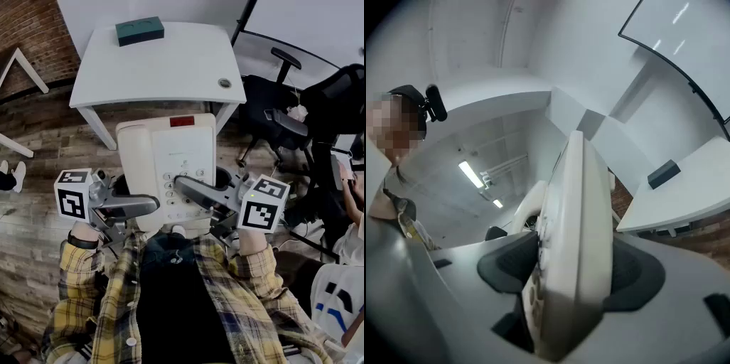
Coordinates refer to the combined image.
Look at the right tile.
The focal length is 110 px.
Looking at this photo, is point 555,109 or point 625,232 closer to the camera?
point 625,232

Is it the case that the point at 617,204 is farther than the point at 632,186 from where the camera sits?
Yes

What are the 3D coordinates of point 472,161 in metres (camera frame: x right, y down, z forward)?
(-1.792, -0.478, 2.317)

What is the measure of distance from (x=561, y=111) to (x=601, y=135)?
0.49 meters

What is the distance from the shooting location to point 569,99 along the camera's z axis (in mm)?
853

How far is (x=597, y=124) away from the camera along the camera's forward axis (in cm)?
88.5

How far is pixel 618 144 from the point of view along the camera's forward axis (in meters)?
0.84

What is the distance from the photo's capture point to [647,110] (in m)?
0.58

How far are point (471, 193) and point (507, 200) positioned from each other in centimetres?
186.8

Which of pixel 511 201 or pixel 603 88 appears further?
pixel 511 201

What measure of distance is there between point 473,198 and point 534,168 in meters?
2.63

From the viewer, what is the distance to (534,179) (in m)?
3.26

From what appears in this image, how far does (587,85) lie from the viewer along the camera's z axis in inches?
30.85

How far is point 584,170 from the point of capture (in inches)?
3.19

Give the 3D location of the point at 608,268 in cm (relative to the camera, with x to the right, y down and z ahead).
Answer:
(3.6, 5.7, 5.1)

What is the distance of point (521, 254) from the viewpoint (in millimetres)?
70

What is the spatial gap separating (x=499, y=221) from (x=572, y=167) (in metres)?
5.57
